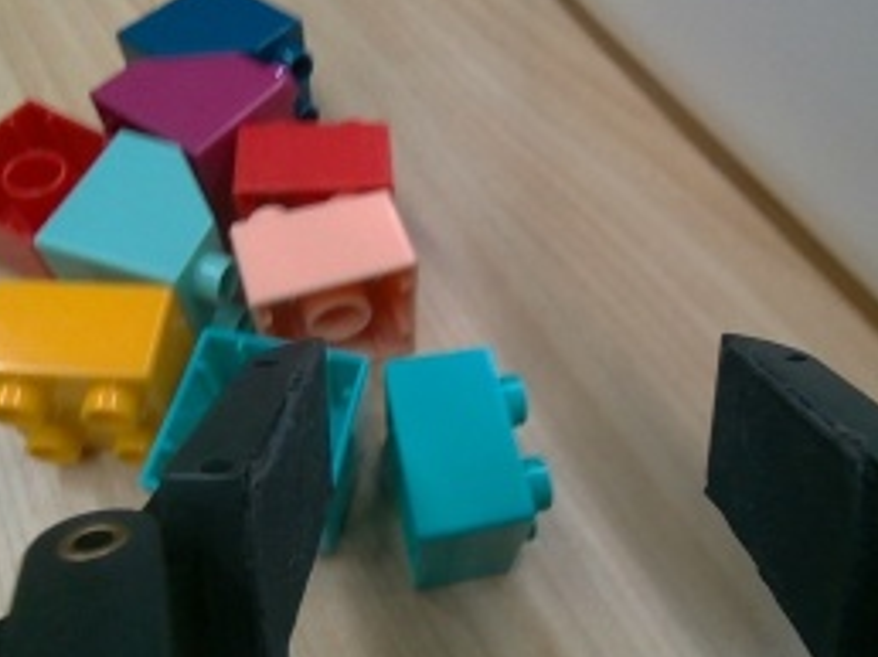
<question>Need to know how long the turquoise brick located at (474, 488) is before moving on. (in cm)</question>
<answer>3.9 centimeters.</answer>
